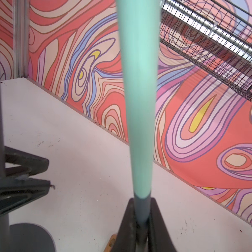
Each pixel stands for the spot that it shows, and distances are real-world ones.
The distance of the spot at [207, 235] from the spot at [65, 113] is about 0.648 metres.
Weighing the spot at [28, 87] against the spot at [167, 202] for camera distance, the nearer is the spot at [167, 202].
The depth of the spot at [230, 52] is 0.385 metres.
distance from the spot at [178, 136] to the spot at [28, 87] is roughly 0.636 metres
The camera sees the spot at [205, 183] at a depth of 0.578 metres.
Between the spot at [167, 202] and the spot at [205, 183], the distance is 0.230 metres.
